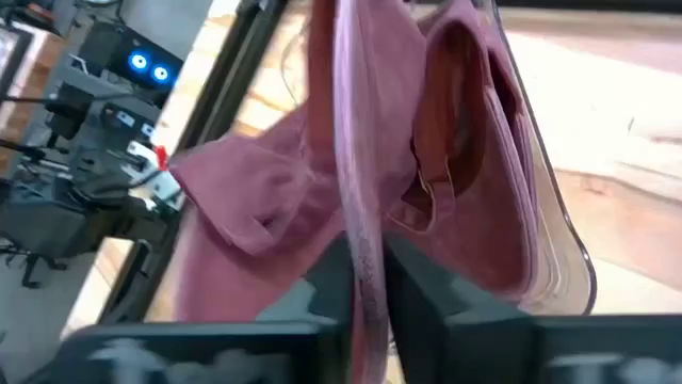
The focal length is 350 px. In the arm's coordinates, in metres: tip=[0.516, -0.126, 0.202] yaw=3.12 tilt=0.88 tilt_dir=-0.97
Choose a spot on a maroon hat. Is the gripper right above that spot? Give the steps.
Maroon hat: at (357, 229)
Where the gripper would land: (486, 279)
Offset right in the image ~ 0.010 m (measured parallel to the ground, though from here the point appears left of the landing spot)
Offset up in the image ~ 0.001 m
Image right, in the arm's axes = (cos(yaw), sin(yaw)) = (cos(3.12), sin(3.12)) = (-1.000, 0.022)
Image up, in the arm's axes = (-sin(yaw), cos(yaw)) = (-0.022, -1.000)
Move = offset right * image right + offset up * image up = 0.010 * (-1.000, 0.022) + 0.001 * (-0.022, -1.000) = (-0.010, -0.001) m
Goal = tip + move = (0.516, -0.126) + (-0.010, -0.001) = (0.506, -0.127) m
Length of the move = sqrt((-0.010)**2 + (-0.001)**2) = 0.010 m
Lined up (within 0.02 m)? 0.010 < 0.02, so yes
